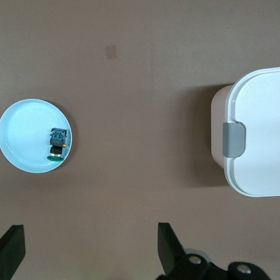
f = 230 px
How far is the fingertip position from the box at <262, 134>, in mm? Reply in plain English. Measured at the fingertips, my distance to the box at <262, 134> is 379 mm.
